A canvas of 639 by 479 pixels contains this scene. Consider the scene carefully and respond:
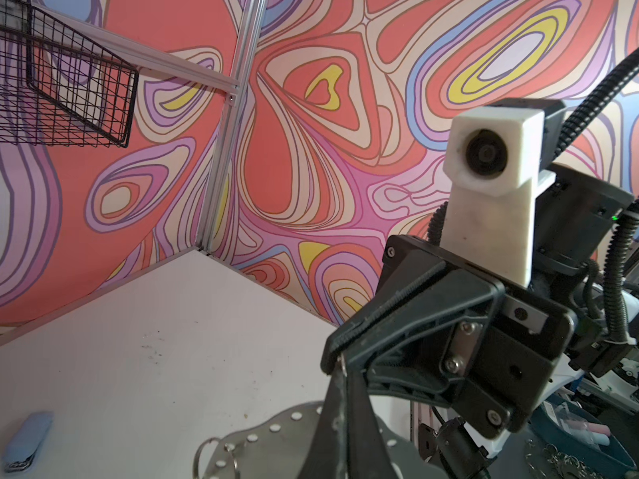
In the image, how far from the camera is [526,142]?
0.352ft

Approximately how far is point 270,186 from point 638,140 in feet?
2.74

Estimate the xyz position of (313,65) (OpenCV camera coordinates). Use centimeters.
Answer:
(-1.1, -39.1, 64.2)

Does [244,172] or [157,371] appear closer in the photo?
[157,371]

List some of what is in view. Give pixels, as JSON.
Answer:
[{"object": "key ring", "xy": [237, 461]}]

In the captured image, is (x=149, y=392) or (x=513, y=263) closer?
(x=513, y=263)

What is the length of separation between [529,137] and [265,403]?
0.57m

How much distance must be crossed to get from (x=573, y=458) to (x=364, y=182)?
2.736 ft

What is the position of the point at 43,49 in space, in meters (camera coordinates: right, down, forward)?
(-0.341, -0.223, 0.368)

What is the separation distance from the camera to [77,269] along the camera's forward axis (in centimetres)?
57.4

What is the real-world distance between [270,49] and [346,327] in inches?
29.11

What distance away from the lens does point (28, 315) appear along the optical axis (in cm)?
52.8

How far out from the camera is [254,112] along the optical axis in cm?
72.9

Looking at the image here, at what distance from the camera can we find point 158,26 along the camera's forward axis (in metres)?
0.50

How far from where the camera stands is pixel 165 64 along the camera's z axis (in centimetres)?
52.0

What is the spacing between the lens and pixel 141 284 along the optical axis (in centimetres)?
67.1

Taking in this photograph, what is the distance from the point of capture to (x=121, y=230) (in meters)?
0.63

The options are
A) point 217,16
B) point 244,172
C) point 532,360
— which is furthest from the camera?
point 244,172
